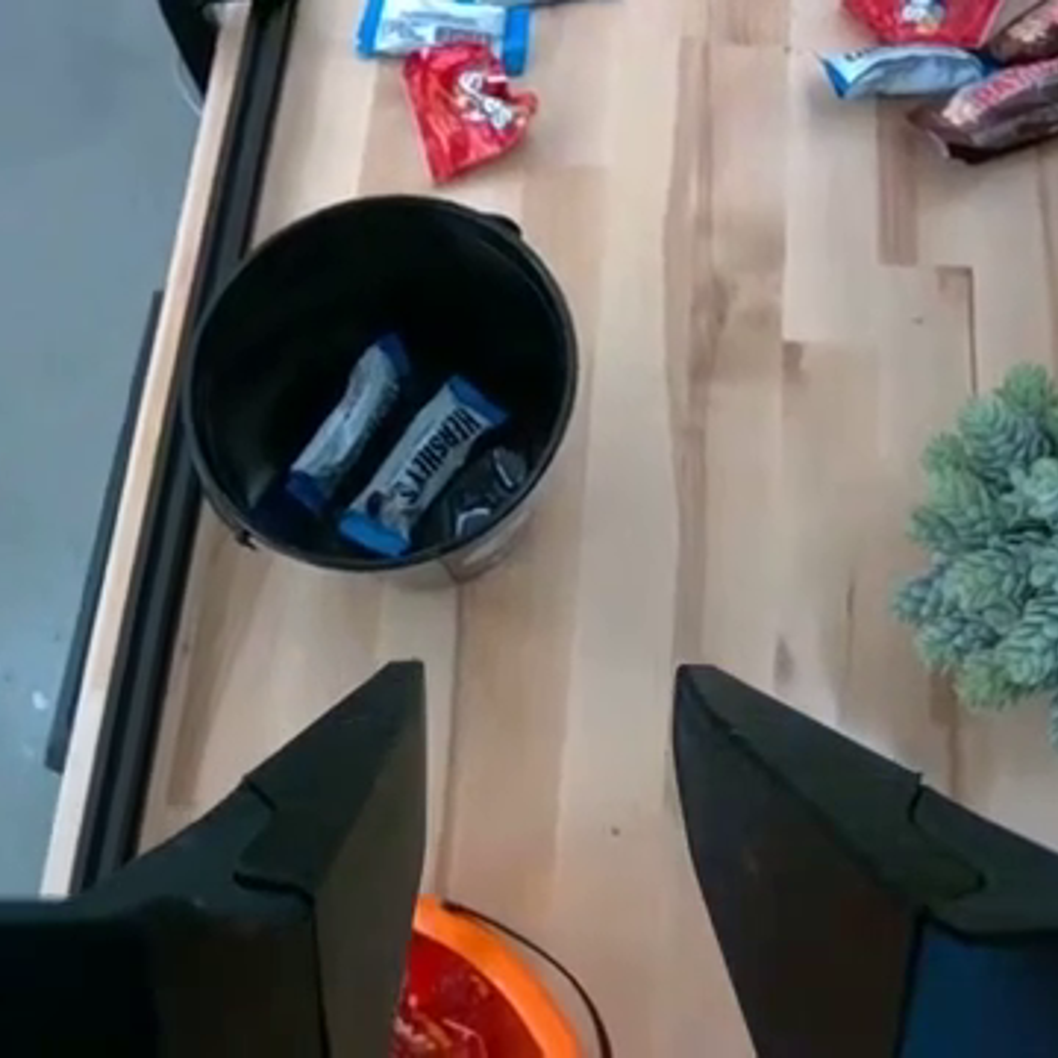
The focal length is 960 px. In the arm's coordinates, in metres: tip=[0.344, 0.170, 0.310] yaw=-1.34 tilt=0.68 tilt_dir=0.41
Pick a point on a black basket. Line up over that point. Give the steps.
Black basket: at (380, 383)
Spot straight below the gripper: (605, 813)
Gap right in the image ≈ -0.093 m
Gap up in the image ≈ 0.190 m
Image right, in the arm's axes = (cos(yaw), sin(yaw)) = (cos(-1.34), sin(-1.34)) = (0.229, -0.973)
Image up, in the arm's axes = (-sin(yaw), cos(yaw)) = (0.973, 0.229)
Move = gap right × image right + gap up × image up = -0.093 × (0.229, -0.973) + 0.190 × (0.973, 0.229) = (0.164, 0.134) m
New position = tip + move = (0.344, 0.170) + (0.164, 0.134) = (0.508, 0.304) m
Distance to move = √(0.164² + 0.134²) = 0.212 m
Lined up before the move (within 0.02 m)? 0.212 ≥ 0.02, so no
